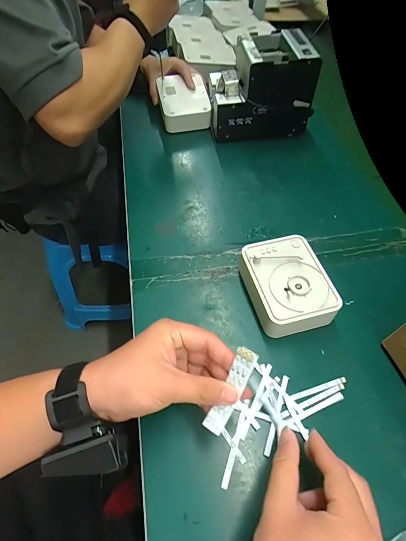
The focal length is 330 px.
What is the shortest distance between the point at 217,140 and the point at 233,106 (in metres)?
0.075

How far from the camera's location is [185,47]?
0.762 meters

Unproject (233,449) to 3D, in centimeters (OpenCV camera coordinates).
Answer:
(3.2, 19.0, 34.5)

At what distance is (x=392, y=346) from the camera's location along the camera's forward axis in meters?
0.390

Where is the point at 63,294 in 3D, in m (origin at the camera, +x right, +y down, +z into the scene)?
(-0.432, 0.074, 1.010)

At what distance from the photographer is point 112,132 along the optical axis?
2.621 feet

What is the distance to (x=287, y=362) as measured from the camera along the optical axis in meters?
0.400

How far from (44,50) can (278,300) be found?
0.428 m

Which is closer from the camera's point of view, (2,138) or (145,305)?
(145,305)

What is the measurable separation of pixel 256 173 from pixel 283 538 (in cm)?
52.1

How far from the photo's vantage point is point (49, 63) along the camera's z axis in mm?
414

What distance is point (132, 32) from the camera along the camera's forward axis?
0.518 meters

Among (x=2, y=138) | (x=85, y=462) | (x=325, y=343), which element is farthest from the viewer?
(x=2, y=138)

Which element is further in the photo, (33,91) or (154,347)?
(33,91)

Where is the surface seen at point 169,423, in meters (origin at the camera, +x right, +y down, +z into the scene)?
(-0.036, 0.163, 0.346)

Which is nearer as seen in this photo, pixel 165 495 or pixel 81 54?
pixel 165 495

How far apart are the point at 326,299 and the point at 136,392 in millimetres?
253

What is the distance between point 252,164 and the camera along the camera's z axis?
60.9 cm

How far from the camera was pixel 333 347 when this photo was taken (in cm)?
41.2

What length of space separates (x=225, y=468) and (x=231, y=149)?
0.544 meters

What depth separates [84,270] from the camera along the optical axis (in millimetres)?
1193

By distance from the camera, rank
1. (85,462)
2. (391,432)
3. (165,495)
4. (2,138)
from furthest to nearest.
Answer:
(2,138)
(391,432)
(165,495)
(85,462)
